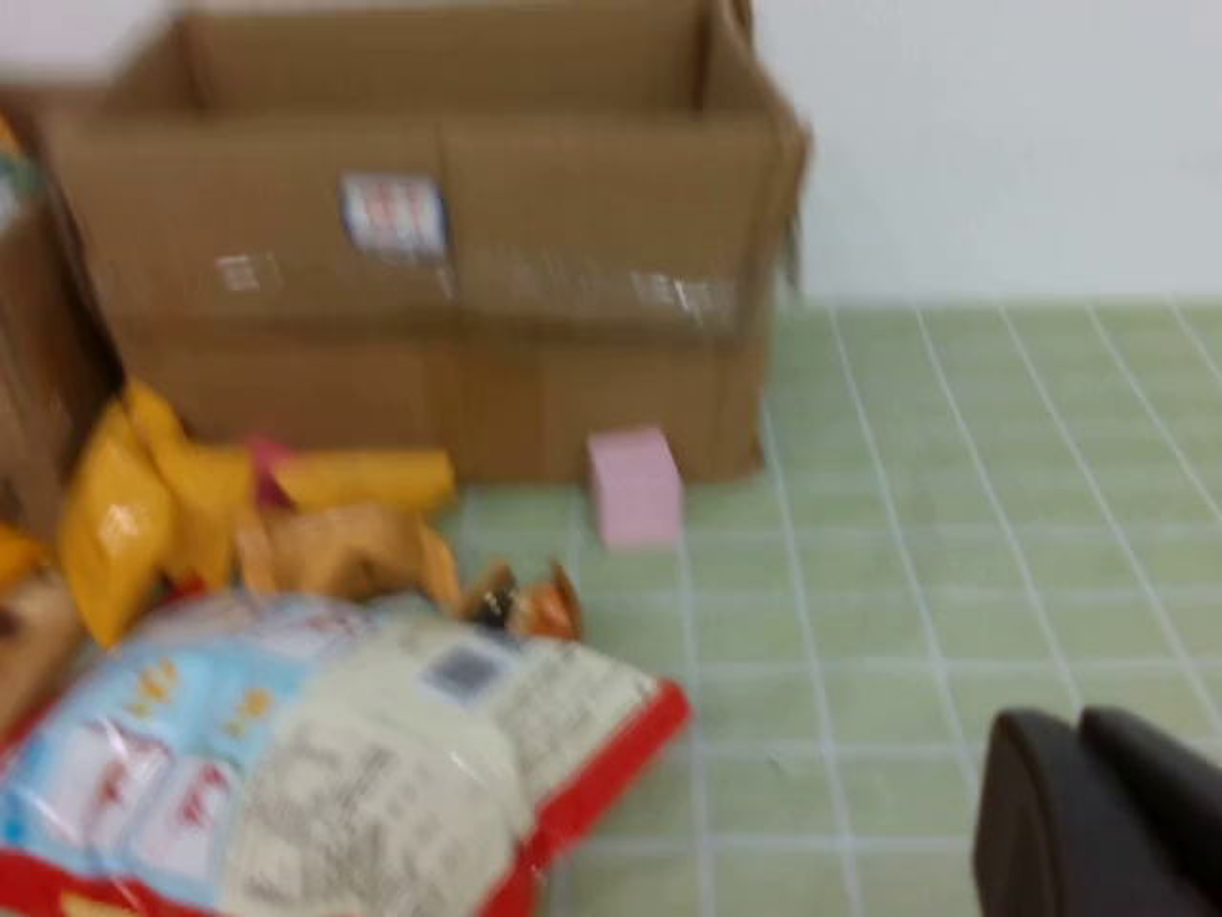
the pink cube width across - 4.2cm
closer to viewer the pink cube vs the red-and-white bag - The red-and-white bag
